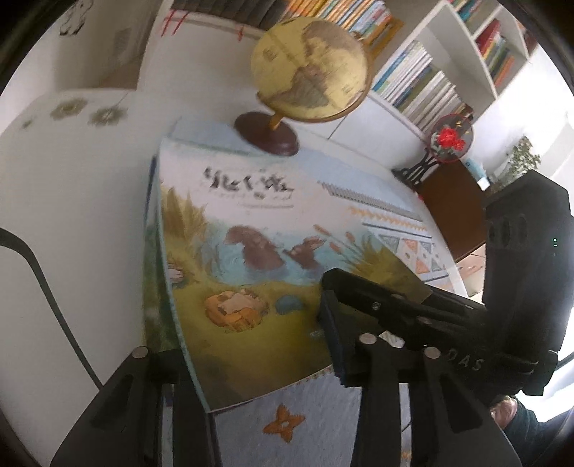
Comparing pixel (333, 295) and pixel (140, 167), the more distant object is pixel (140, 167).
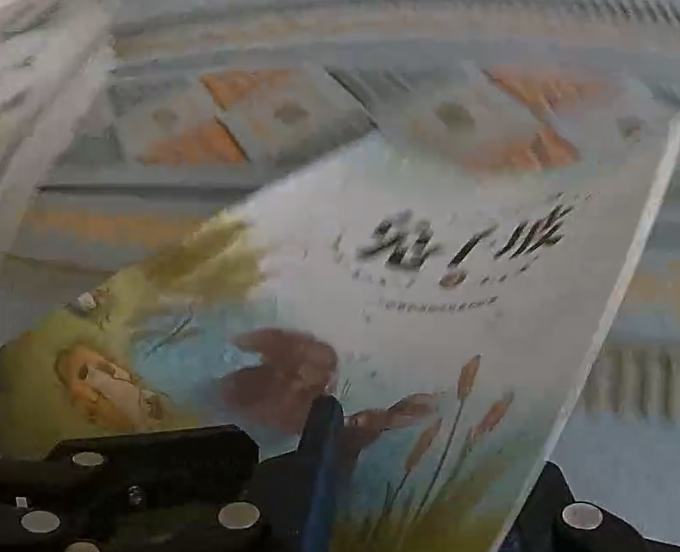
Comparing pixel (12, 85) and pixel (585, 404), the more distant object is pixel (12, 85).
